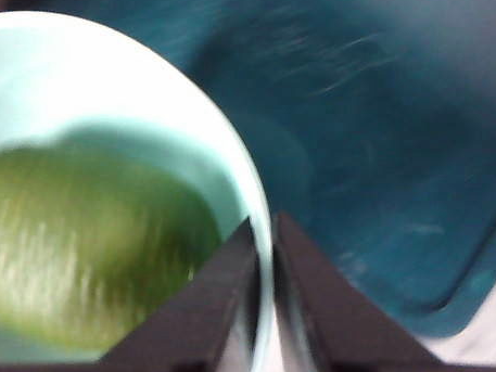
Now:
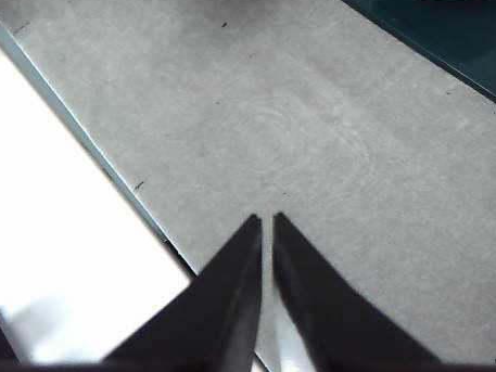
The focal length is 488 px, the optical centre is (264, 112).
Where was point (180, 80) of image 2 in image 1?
out of view
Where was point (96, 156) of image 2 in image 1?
out of view
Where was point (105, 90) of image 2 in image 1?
out of view
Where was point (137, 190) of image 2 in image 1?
out of view
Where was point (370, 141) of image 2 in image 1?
out of view
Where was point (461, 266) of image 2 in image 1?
out of view
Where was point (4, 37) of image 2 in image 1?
out of view
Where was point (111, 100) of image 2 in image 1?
out of view
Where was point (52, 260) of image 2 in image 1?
out of view
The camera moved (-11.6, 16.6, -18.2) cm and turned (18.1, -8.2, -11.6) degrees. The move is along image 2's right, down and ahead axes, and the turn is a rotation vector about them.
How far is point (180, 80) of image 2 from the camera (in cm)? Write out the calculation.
Same point in image 1: out of view, so can't triangulate
Depth ≈ 42.3 cm
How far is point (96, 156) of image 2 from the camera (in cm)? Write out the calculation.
Same point in image 1: out of view, so can't triangulate
Depth ≈ 41.4 cm
